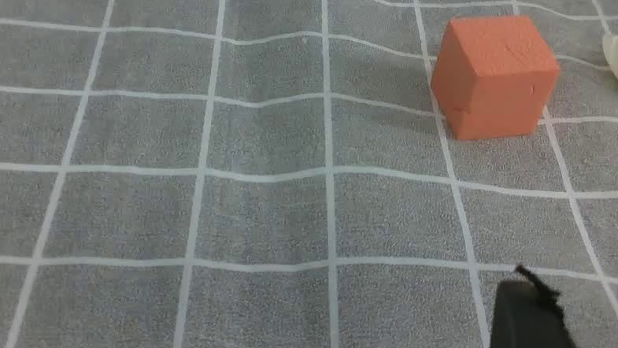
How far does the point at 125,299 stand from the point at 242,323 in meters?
0.038

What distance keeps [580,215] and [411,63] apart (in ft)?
0.337

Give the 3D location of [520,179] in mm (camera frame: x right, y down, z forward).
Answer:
(84, 2, 280)

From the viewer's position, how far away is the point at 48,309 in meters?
0.225

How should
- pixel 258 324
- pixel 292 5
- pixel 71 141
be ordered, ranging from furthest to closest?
pixel 292 5
pixel 71 141
pixel 258 324

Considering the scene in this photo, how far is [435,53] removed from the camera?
0.330 meters

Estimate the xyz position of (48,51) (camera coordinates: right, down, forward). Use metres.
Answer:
(-0.111, -0.052, 0.306)

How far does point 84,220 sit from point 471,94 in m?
0.150

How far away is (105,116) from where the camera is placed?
0.928ft

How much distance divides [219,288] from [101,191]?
0.194 feet

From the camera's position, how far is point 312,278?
0.787 feet

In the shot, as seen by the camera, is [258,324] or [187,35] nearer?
[258,324]

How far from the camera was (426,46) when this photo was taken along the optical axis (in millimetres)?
334

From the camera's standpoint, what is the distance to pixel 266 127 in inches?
11.28

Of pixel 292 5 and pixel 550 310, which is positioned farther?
pixel 292 5

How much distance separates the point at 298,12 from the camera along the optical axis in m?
0.342

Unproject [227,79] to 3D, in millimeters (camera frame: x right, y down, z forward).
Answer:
(-35, -41, 305)

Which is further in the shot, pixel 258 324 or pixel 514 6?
pixel 514 6

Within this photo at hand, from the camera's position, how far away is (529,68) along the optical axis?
27.1 cm

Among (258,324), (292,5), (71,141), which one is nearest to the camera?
(258,324)

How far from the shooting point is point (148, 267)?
23.8cm

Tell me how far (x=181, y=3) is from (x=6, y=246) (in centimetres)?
15.0

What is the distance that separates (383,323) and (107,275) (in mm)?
91
